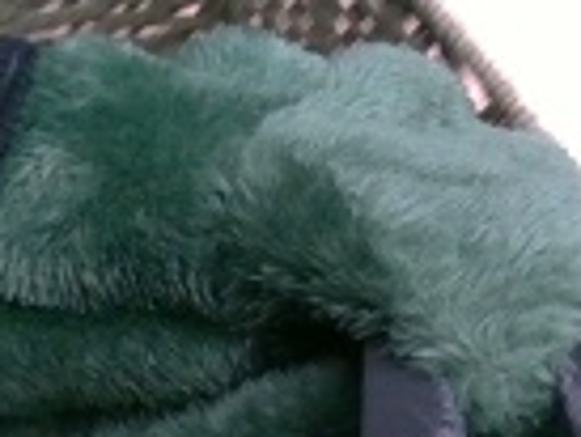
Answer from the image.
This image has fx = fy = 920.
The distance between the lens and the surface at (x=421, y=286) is 9.9 cm.
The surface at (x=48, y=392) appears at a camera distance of 12.8 cm.
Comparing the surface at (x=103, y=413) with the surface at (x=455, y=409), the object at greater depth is the surface at (x=103, y=413).
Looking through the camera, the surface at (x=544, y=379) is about 9.2 cm away.
